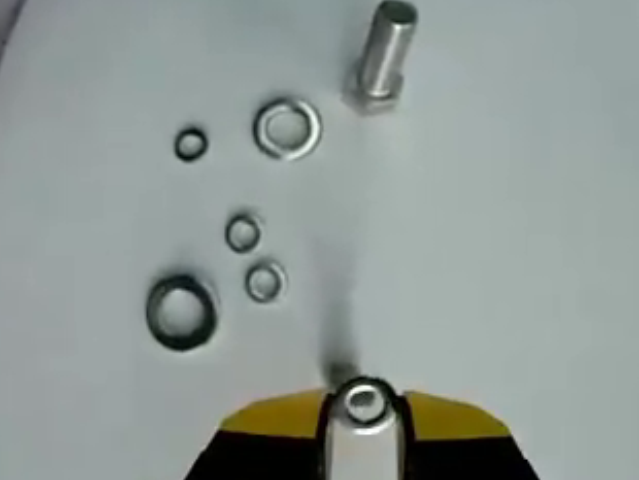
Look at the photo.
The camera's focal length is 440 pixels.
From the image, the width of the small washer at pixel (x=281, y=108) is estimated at 3.4 cm.
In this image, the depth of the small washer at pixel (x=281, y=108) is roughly 22.3 cm.
